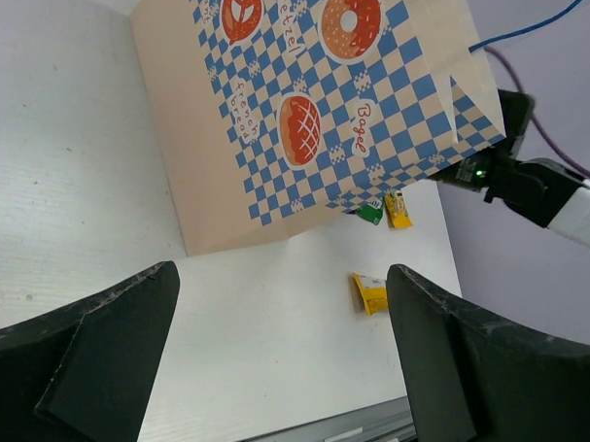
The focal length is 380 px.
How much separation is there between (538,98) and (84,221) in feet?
2.948

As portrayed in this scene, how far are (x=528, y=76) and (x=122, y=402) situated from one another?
0.997 metres

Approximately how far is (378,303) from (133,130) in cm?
39.1

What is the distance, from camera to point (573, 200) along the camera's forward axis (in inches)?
15.48

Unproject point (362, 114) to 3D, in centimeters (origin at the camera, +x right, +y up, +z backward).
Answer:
(4.4, 7.0, -25.0)

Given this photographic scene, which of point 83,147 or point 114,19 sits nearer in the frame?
point 83,147

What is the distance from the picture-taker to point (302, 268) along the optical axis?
49.7cm

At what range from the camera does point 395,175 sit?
25.5cm

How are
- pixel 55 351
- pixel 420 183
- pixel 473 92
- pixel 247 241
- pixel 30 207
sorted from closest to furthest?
1. pixel 55 351
2. pixel 30 207
3. pixel 473 92
4. pixel 247 241
5. pixel 420 183

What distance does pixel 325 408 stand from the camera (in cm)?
45.2

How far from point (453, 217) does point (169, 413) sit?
774mm

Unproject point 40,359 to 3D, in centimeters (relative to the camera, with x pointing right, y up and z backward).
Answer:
(-4.8, -2.6, -7.0)

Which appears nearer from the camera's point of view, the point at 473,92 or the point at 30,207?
the point at 30,207

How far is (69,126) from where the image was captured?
1.124 ft

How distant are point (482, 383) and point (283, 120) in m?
0.247

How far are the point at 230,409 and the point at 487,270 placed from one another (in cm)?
67.3

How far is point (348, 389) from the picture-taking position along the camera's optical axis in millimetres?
488

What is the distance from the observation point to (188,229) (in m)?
0.382

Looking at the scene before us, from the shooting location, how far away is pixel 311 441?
0.424 m

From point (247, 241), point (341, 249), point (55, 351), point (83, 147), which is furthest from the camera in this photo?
point (341, 249)

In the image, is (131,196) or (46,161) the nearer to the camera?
(46,161)

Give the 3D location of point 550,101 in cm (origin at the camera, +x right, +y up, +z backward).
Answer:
(53.7, 25.1, -79.9)

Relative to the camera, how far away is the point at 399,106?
0.233m
